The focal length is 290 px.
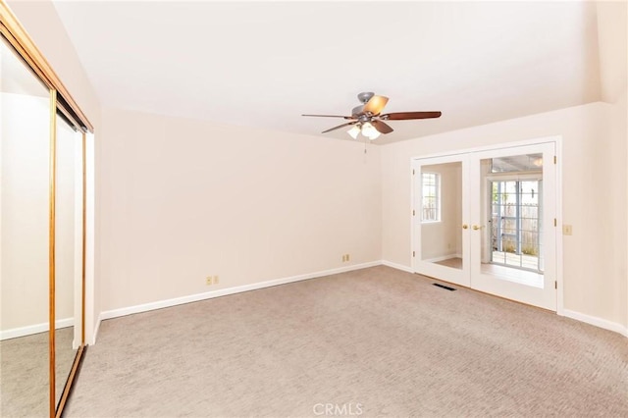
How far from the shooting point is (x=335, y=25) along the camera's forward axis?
6.01ft

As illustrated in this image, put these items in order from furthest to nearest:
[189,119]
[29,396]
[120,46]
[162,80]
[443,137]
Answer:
[443,137], [189,119], [162,80], [120,46], [29,396]

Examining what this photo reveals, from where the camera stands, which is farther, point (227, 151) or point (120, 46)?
point (227, 151)

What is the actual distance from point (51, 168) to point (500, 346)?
3828 mm

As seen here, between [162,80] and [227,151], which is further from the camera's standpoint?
[227,151]

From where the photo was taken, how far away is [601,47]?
202 centimetres

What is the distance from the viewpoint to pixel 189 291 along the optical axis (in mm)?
3883

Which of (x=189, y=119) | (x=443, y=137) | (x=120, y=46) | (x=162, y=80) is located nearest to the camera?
(x=120, y=46)

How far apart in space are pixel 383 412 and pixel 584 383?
1.61 metres

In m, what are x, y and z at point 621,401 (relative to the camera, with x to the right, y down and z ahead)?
(2.11, 1.32, 1.97)

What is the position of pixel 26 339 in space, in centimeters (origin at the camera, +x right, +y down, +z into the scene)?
(-153, 70, 154)

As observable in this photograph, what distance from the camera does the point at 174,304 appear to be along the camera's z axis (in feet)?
12.3

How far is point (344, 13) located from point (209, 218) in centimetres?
312

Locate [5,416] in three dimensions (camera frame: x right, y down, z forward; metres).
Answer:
(-1.49, 1.00, 1.39)

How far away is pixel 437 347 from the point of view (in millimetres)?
2695

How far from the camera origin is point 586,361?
246 cm

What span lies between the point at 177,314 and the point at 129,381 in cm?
129

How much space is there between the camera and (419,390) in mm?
2107

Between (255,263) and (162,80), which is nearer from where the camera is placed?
(162,80)

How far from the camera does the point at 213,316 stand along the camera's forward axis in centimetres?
341

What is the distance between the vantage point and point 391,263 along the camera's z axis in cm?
571

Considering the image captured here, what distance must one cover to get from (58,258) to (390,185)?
4997mm

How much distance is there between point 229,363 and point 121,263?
2014 mm
